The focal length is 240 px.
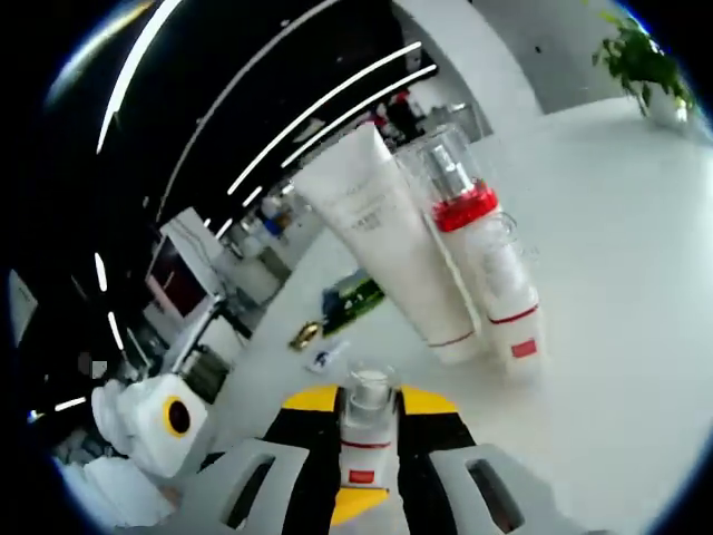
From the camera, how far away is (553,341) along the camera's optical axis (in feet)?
0.463

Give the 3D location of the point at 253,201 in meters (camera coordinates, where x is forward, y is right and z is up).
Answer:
(3.694, -2.105, 1.389)

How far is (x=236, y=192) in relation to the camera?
3635mm

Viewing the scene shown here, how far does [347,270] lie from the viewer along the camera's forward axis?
50.2cm

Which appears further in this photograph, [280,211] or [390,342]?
[280,211]

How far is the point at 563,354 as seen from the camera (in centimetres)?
12.7

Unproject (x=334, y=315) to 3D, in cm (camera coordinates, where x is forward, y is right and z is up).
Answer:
(37.5, -5.9, -5.9)

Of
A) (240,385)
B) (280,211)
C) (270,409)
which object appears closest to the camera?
(270,409)

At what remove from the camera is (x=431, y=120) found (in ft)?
9.096

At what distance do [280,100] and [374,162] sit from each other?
4.095 metres

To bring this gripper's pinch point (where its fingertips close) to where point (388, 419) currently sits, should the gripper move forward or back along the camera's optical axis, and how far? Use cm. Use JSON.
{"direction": "back", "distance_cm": 3.1}

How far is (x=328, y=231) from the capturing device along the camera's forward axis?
38.86 inches

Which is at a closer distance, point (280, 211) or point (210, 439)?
point (210, 439)

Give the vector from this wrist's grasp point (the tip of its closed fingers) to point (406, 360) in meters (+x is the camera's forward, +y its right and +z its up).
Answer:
(0.098, 0.023, -0.026)

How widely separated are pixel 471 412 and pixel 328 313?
293mm

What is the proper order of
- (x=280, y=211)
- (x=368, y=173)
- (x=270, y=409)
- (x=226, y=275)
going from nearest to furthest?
(x=368, y=173) < (x=270, y=409) < (x=280, y=211) < (x=226, y=275)

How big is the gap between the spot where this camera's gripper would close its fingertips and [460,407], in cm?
7.6

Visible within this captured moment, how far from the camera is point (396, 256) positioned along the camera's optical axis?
13.7 cm

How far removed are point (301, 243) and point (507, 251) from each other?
281.8 centimetres

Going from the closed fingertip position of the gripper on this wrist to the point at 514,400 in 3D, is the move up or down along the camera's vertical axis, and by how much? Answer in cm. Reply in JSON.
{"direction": "down", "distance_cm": 3.1}

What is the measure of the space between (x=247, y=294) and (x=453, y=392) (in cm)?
374.7

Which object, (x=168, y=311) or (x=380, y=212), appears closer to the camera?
(x=380, y=212)

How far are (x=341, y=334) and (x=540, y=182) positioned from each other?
0.413 metres

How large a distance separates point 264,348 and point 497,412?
17.83 inches

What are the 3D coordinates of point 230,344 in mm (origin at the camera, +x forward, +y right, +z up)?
(1677, -1184, -552)

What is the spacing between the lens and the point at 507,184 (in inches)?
14.53

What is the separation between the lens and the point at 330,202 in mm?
129
